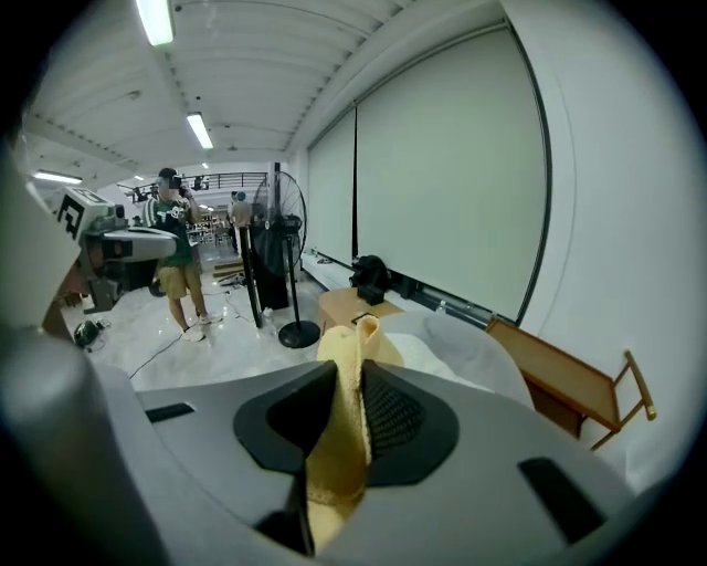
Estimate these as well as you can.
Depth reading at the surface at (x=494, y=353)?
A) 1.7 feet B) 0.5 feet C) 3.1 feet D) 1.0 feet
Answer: D) 1.0 feet
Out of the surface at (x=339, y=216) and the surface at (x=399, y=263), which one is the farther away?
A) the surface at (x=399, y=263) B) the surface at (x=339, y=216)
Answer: B) the surface at (x=339, y=216)
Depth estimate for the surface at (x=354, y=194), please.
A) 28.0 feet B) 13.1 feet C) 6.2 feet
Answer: C) 6.2 feet
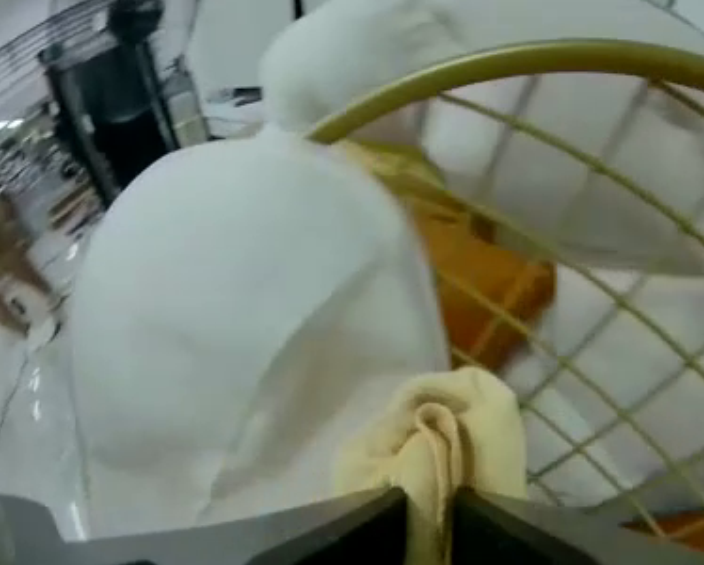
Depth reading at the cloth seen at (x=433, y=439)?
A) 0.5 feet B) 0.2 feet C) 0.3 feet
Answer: C) 0.3 feet
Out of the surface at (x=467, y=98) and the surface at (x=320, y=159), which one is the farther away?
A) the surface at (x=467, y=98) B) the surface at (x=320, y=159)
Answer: A) the surface at (x=467, y=98)
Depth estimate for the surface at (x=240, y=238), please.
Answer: 0.5 feet
